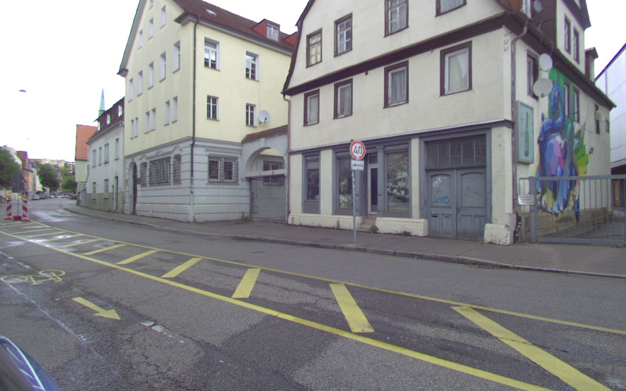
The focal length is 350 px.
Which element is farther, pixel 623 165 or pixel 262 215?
pixel 623 165

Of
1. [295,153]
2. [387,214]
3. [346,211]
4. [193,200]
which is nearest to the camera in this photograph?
[387,214]

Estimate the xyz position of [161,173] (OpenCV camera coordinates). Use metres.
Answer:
(-9.78, -1.39, 22.39)

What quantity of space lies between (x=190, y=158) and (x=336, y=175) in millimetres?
8465

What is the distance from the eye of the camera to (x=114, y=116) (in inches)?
1304

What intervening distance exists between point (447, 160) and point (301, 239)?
21.7 feet

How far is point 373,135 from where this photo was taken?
1393 centimetres

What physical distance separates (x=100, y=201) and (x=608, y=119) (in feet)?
131

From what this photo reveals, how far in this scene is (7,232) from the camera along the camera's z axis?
1471 cm

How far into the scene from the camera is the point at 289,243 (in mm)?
11894

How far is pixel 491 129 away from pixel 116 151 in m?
29.1

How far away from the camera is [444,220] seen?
478 inches

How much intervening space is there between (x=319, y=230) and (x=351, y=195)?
2.03 m

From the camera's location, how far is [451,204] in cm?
1203

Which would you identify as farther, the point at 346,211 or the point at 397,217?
the point at 346,211

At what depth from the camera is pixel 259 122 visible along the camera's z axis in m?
21.8

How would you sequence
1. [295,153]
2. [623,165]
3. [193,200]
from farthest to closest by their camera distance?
[623,165] > [193,200] > [295,153]

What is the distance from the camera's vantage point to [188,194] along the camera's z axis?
1884cm

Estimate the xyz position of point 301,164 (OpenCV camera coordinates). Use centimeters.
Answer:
(-56, -144, 1703)

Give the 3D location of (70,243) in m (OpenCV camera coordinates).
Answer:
(-7.90, 1.51, 11.27)

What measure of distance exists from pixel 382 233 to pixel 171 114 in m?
14.3

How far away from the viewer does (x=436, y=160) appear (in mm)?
13245
